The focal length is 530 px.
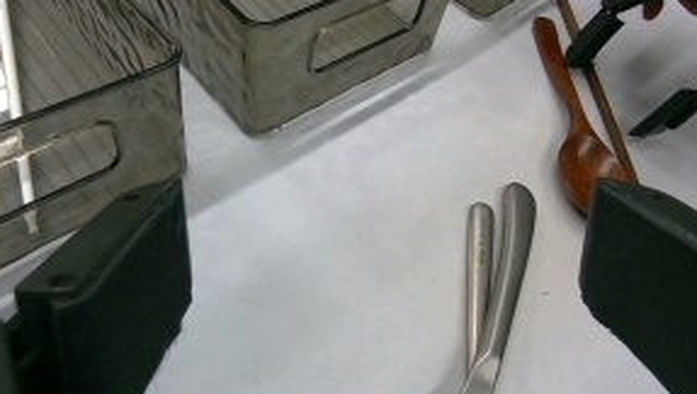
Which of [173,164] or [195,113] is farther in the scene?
[195,113]

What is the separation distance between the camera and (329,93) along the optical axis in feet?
0.988

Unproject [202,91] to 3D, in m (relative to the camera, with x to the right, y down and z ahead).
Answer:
(-0.084, -0.061, 0.299)

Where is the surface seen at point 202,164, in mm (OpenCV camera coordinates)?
(-75, -17, 271)

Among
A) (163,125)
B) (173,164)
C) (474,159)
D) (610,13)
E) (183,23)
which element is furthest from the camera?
(610,13)

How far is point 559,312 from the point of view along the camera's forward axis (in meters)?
0.256

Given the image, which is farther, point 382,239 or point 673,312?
point 382,239

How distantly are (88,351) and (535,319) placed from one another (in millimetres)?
225

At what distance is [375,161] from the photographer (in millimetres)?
291

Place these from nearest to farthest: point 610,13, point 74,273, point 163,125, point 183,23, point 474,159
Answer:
1. point 74,273
2. point 163,125
3. point 183,23
4. point 474,159
5. point 610,13

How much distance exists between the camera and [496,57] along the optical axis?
358 millimetres

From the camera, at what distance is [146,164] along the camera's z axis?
0.780ft

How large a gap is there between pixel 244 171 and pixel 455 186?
0.375ft

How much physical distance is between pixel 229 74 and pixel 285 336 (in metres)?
0.131

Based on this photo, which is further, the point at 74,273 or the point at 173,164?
the point at 173,164

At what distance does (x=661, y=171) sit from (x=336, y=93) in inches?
8.04

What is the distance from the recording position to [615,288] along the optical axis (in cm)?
8.9

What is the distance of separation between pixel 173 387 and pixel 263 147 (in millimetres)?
128

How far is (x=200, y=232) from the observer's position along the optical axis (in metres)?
0.250

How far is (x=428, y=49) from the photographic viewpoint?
13.82 inches

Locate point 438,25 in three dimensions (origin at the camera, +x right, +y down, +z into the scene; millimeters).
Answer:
(58, -110, 334)

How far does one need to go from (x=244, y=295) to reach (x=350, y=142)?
0.349ft

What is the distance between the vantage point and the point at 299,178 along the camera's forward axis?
27.6 cm
